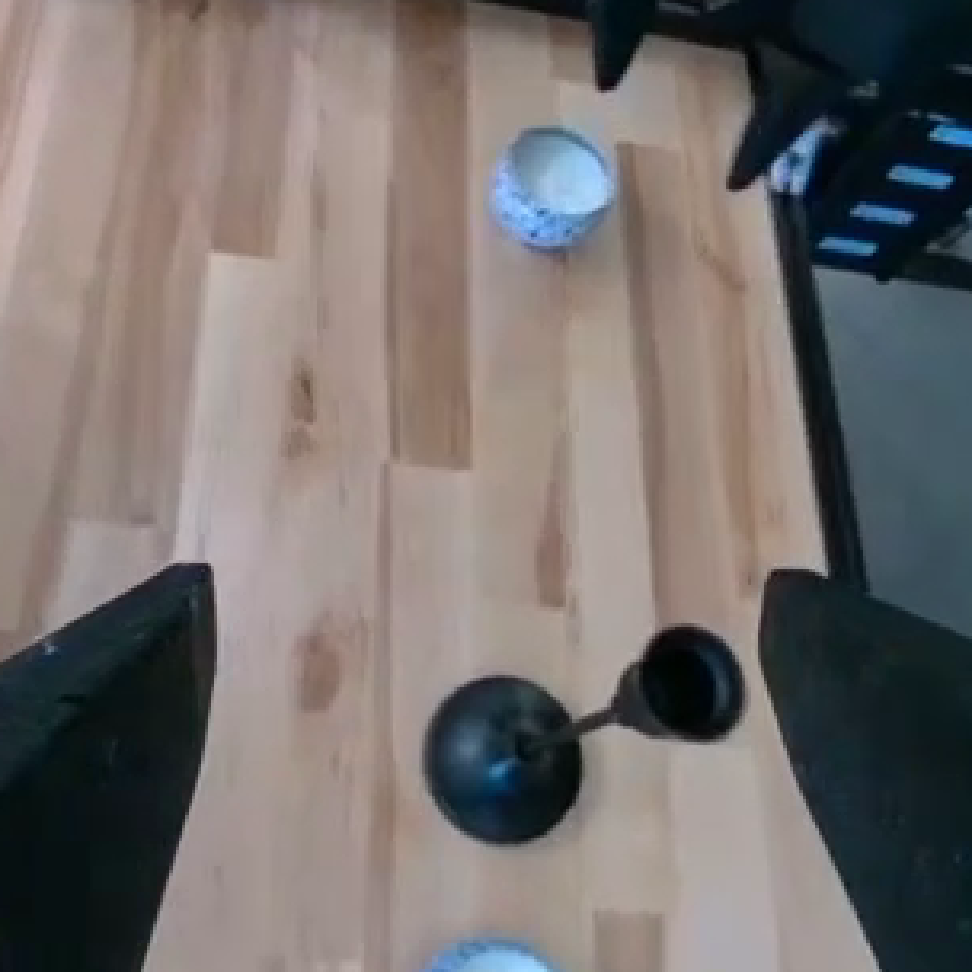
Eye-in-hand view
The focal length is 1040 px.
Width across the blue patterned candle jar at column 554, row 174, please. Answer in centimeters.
about 6.2 cm
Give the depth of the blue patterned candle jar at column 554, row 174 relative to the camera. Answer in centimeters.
about 54.2 cm
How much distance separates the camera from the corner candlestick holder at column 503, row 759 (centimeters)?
about 42.0 cm
